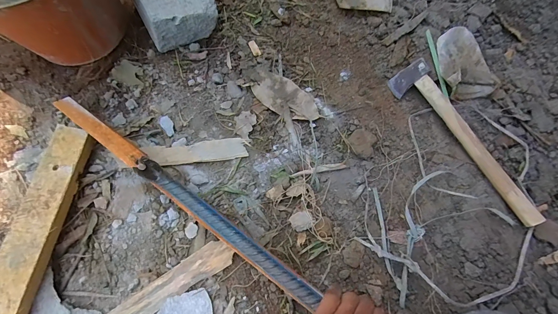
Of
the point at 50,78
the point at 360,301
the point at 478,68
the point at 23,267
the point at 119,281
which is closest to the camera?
the point at 360,301

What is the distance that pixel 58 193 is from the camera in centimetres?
42.1

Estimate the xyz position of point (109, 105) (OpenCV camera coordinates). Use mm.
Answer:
(-302, -92, 511)

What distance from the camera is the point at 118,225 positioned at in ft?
1.50

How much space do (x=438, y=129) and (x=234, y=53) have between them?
0.42 meters

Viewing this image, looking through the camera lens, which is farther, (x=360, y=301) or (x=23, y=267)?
(x=23, y=267)

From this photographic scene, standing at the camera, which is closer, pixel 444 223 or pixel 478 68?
pixel 444 223

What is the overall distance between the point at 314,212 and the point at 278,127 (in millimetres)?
166

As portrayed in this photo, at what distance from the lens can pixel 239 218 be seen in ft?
1.56

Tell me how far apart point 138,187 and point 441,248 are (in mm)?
509

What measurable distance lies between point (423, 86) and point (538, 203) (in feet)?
0.88

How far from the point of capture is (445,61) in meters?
0.54

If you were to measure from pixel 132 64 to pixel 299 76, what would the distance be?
0.31 m

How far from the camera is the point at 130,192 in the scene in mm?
477

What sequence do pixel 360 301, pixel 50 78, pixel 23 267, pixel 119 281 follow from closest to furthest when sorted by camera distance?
pixel 360 301 < pixel 23 267 < pixel 119 281 < pixel 50 78

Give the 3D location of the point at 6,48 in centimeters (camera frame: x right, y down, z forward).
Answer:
(-46.9, -18.6, 49.4)

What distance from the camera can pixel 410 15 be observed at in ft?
2.01

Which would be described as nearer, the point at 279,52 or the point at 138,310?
the point at 138,310

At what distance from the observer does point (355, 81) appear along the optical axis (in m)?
0.57

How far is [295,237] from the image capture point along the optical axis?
479 mm

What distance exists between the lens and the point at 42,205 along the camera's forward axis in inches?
16.07

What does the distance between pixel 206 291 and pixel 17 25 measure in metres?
0.46

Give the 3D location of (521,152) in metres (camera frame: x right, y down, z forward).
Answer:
(0.427, -0.008, 0.507)
